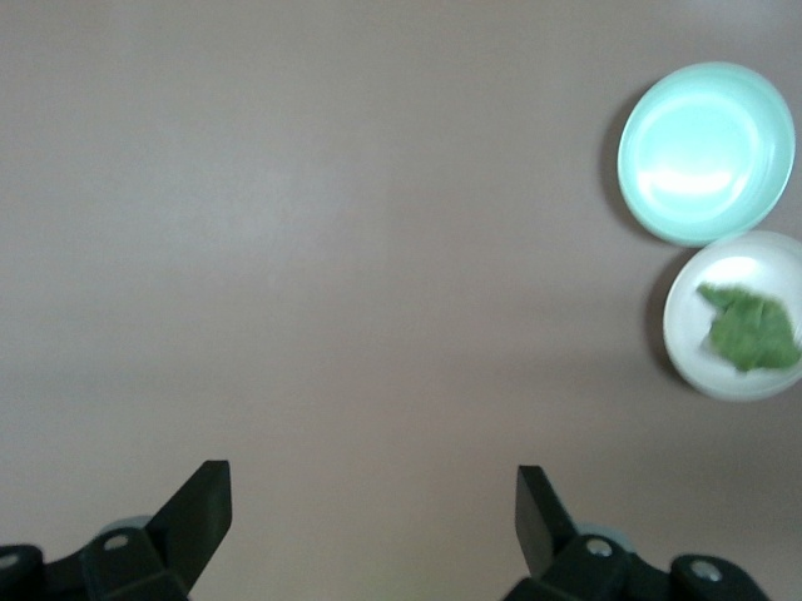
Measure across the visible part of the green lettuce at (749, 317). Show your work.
Physical size: about 10.0 cm
Edge pixels: (743, 287), (759, 367)
Size in pixels = sqrt((759 - 743)^2 + (367 - 287)^2) = 82 px
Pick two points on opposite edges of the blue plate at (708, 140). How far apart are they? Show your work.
Physical size: about 19.9 cm
Edge pixels: (680, 70), (732, 235)
Size in pixels = sqrt((732 - 680)^2 + (235 - 70)^2) = 173 px
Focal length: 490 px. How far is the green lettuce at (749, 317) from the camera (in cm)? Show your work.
Distance from the camera = focal length * physical size / size in pixels = 490 * 10.0 / 82 = 59.8 cm
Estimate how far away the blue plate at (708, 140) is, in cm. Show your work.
Distance from the camera = focal length * physical size / size in pixels = 490 * 19.9 / 173 = 56.4 cm
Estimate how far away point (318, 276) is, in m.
0.612
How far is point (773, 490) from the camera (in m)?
0.626
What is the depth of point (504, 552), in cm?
65.0
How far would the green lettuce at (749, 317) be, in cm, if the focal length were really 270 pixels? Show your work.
Distance from the camera = focal length * physical size / size in pixels = 270 * 10.0 / 82 = 32.9 cm
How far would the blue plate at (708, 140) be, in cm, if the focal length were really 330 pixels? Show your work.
Distance from the camera = focal length * physical size / size in pixels = 330 * 19.9 / 173 = 38.0 cm
